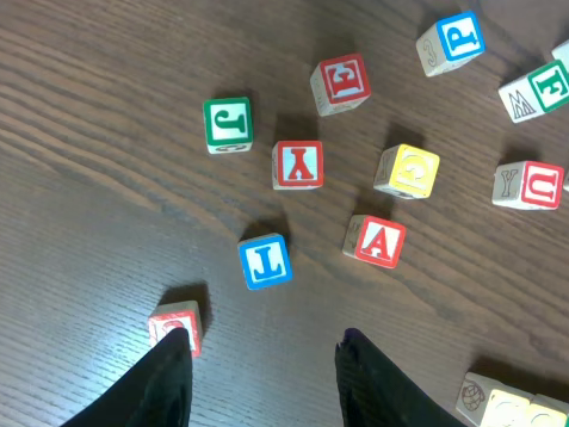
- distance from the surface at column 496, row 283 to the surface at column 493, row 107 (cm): 13.6
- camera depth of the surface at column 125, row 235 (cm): 26.8
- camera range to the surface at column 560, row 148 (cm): 31.7
